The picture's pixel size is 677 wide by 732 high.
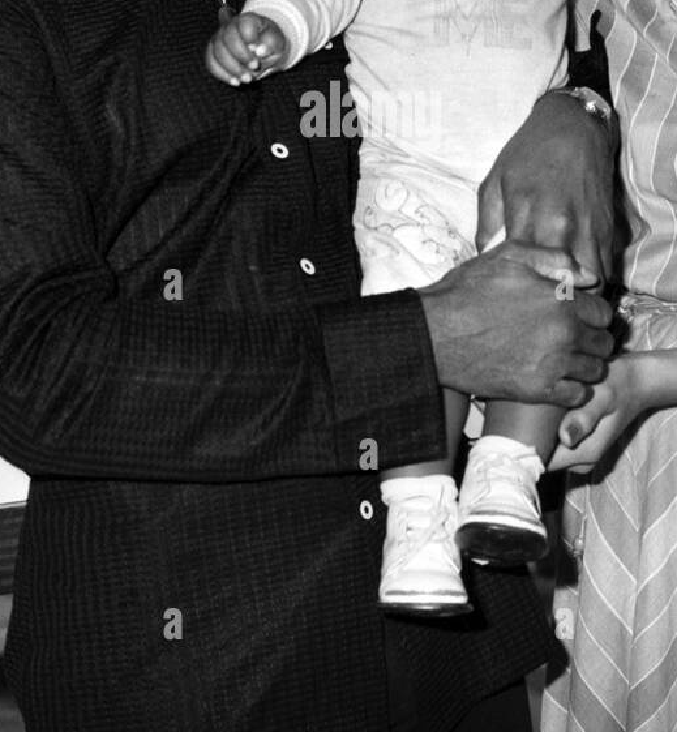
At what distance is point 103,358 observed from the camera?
1.48 metres

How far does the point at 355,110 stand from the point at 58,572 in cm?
54

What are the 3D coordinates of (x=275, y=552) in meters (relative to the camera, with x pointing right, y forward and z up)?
(-0.06, 1.67, -0.17)

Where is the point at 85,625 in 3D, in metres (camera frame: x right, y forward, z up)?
(-0.23, 1.65, -0.23)

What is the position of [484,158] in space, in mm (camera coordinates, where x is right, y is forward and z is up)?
(146, 1788, 206)

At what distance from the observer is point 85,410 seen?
1.49 m

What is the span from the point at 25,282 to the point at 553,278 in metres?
0.45

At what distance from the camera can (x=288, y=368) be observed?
1525mm

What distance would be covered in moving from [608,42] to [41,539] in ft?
2.42

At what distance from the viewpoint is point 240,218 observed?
1.65 metres

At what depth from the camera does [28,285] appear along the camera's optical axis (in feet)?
4.79

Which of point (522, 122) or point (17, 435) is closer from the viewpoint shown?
point (17, 435)

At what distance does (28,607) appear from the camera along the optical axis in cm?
170

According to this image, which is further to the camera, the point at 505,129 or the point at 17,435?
the point at 505,129

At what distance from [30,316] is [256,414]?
20 centimetres

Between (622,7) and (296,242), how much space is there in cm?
41

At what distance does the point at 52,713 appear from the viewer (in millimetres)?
1660

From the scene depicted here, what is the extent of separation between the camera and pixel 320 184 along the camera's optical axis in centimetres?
175

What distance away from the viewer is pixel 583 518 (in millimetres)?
1874

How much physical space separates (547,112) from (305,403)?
0.38 metres
